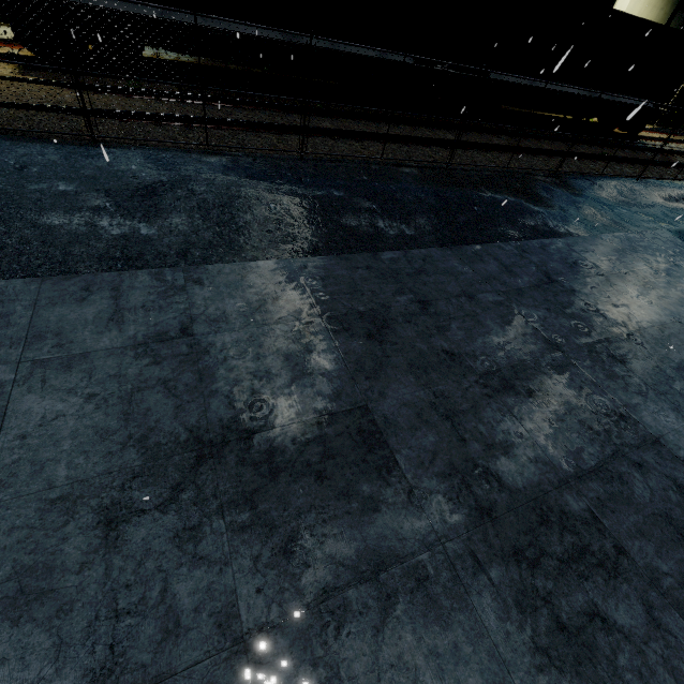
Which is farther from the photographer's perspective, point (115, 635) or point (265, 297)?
point (265, 297)

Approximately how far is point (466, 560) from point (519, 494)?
30.3 inches

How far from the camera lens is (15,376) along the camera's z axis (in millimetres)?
2827

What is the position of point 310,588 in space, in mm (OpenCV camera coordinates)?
(-199, 1544, 2152)

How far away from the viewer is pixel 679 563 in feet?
8.70

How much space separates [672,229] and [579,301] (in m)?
5.98

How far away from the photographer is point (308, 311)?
4.02 m

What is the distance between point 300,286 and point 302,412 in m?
1.85

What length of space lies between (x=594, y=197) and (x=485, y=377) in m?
10.7

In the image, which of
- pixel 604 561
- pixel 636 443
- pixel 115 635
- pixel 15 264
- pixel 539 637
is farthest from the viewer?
pixel 15 264

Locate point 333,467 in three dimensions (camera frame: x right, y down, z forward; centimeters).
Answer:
(-6, 100, 273)

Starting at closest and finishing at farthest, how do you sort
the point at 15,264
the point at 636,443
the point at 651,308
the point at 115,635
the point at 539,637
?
1. the point at 115,635
2. the point at 539,637
3. the point at 636,443
4. the point at 15,264
5. the point at 651,308

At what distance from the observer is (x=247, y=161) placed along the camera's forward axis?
24.3 ft

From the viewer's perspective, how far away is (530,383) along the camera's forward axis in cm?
379

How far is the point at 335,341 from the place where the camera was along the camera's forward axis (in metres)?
3.74

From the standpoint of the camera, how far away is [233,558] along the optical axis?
7.21ft

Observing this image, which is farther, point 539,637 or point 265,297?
point 265,297

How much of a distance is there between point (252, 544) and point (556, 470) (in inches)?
104

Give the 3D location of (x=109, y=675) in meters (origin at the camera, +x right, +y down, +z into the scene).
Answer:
(-1.19, 1.71, 1.75)

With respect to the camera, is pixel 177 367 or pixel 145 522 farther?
pixel 177 367

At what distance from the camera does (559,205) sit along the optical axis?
947cm

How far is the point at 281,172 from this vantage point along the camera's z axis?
288 inches

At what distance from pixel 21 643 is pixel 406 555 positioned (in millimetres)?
2193
